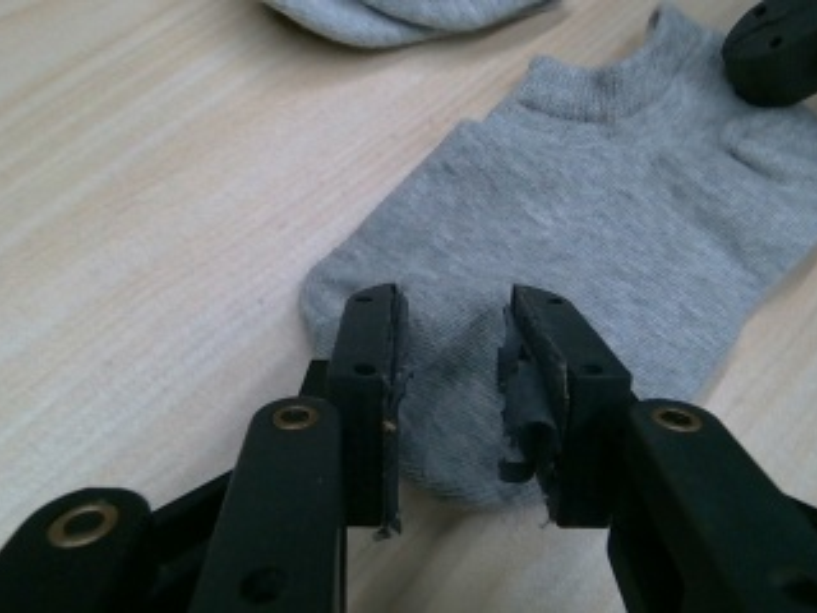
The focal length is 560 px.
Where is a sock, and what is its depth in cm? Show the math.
Pixel: (637, 195)
Edges: (452, 135), (699, 387)
Apparent span = √((699 - 452)² + (387 - 135)²) = 353 px
Real span ≈ 8.1 cm
Distance from the camera = focal length · real span / apparent span = 560 · 8.1 / 353 = 12.8 cm
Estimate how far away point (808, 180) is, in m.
0.145
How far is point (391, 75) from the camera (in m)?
0.152
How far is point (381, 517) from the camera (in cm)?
7.3
